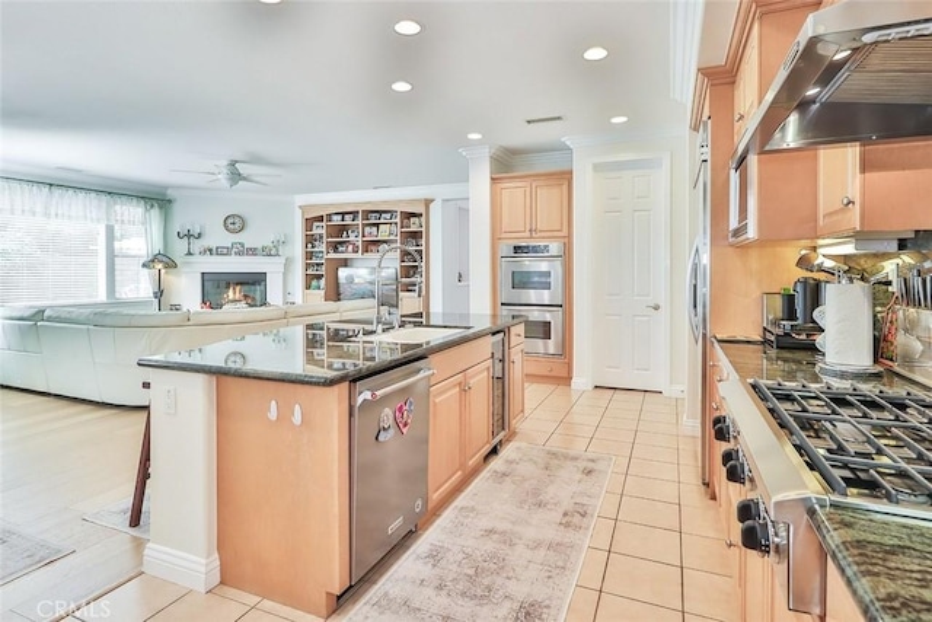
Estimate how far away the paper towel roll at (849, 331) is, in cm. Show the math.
Edges: (849, 283), (849, 370)
Real size ≈ 29.7 cm
Apparent size = 370 − 283 = 87 px
Focal length ≈ 510 px
Distance = focal length × real size / apparent size = 510 × 29.7 / 87 = 174.1 cm
